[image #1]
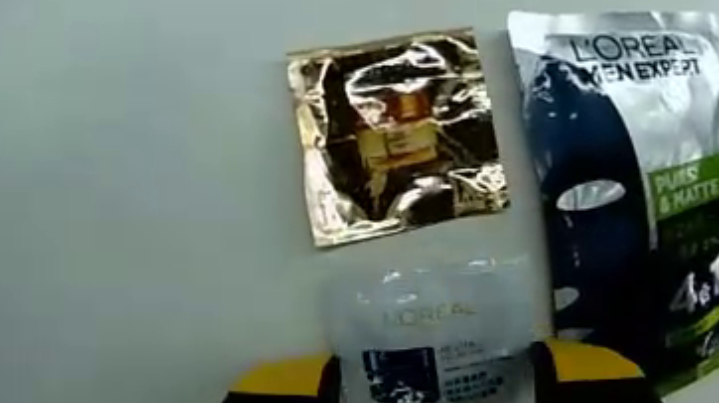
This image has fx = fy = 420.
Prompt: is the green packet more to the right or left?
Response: right

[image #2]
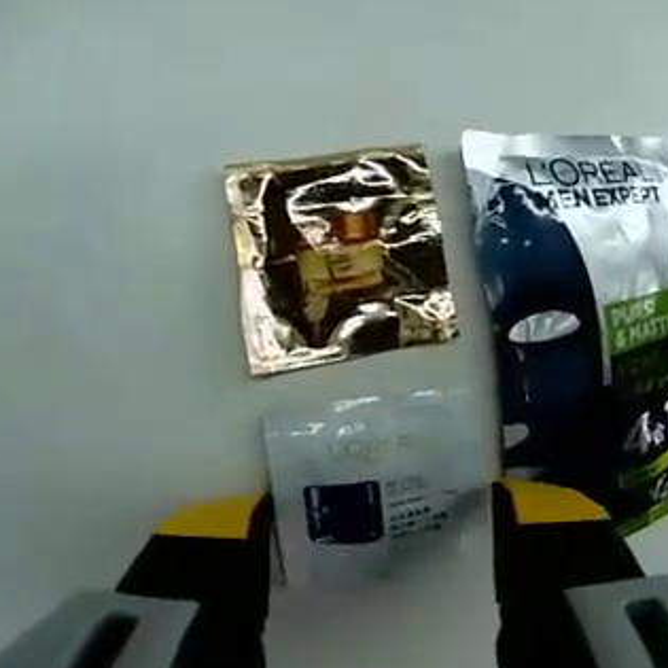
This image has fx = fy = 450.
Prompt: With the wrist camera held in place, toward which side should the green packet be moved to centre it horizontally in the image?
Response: left

